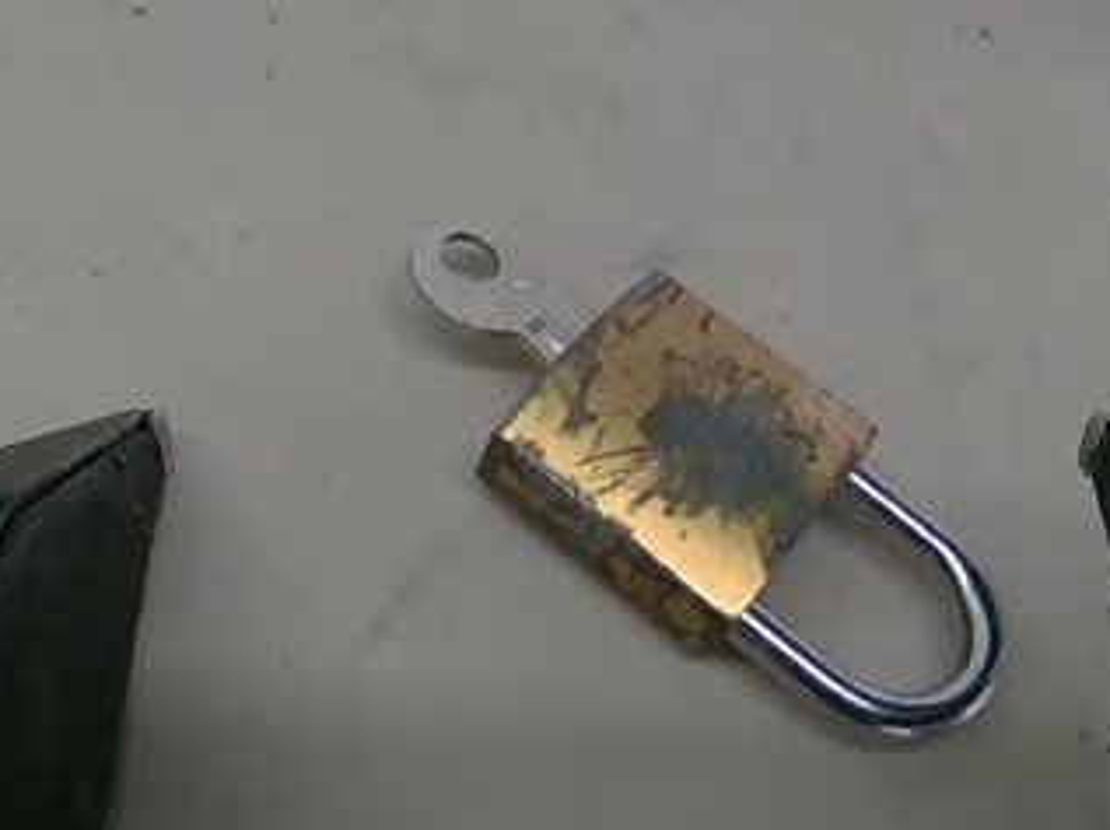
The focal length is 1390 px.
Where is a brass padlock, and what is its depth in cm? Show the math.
Location: (670, 450)
Edge pixels: (414, 261), (988, 692)
Size in pixels = √((988 − 414)² + (692 − 261)²) = 718 px
True size ≈ 5.7 cm
Depth = focal length × true size / size in pixels = 1390 × 5.7 / 718 = 11.0 cm
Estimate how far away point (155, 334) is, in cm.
11.3
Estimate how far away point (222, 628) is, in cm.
10.2
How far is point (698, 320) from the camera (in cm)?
11.4
